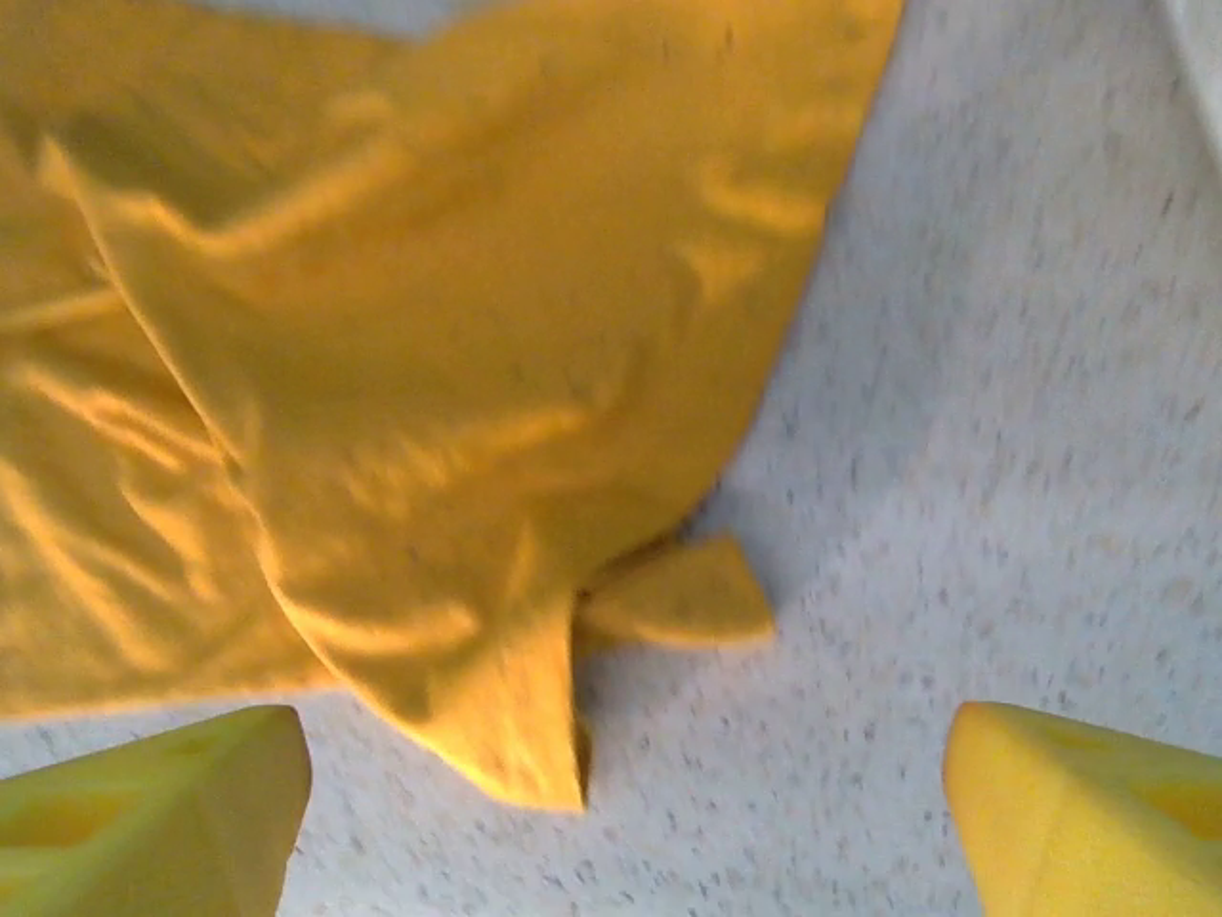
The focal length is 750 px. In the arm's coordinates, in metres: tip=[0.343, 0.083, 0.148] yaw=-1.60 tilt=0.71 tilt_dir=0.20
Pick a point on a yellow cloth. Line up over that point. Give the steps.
Yellow cloth: pixel (392, 333)
Where the gripper would land: (711, 684)
Offset right in the picture ~ -0.104 m
Offset up in the picture ~ 0.116 m
Picture right, in the arm's axes = (cos(yaw), sin(yaw)) = (cos(-1.60), sin(-1.60)) = (-0.029, -1.000)
Picture up, in the arm's axes = (-sin(yaw), cos(yaw)) = (1.000, -0.029)
Move = offset right * picture right + offset up * picture up = -0.104 * (-0.029, -1.000) + 0.116 * (1.000, -0.029) = (0.119, 0.101) m
Target = tip + move = (0.343, 0.083) + (0.119, 0.101) = (0.462, 0.184) m
Distance to move = sqrt(0.119**2 + 0.101**2) = 0.156 m
Lined up already (within 0.02 m)? 0.156 >= 0.02, so no
